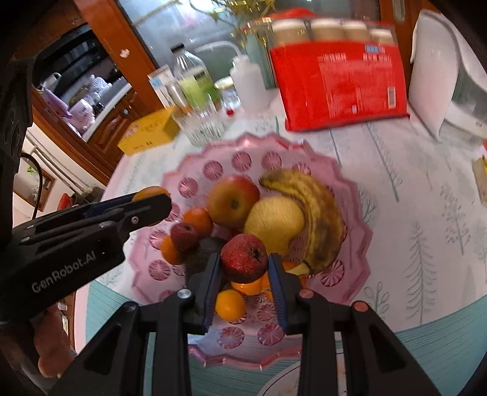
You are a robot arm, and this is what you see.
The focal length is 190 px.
> How far from the camera would you say the apple at <232, 198> is? (Unit: inches) Return JSON.
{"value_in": 8.3}
> The dark red round fruit at <244, 255> — how wide is it in reality? (Unit: inches) Return JSON.
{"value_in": 1.2}
> Report the depth value at the dark red round fruit at <244, 255>. (Unit: inches) Return JSON.
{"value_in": 4.4}
